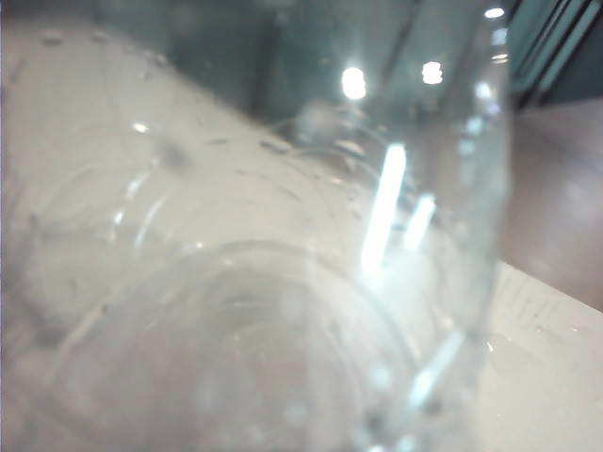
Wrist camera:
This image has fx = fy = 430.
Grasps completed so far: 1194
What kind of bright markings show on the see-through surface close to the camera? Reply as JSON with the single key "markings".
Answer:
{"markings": "shiny white streaks and spots of reflected light"}
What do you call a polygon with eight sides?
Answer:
An octagon
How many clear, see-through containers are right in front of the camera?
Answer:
There is one clear container in front of the camera.
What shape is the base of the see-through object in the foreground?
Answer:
Round
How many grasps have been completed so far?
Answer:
1194 grasps
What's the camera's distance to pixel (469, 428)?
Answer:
Somewhere near 8.6 inches.
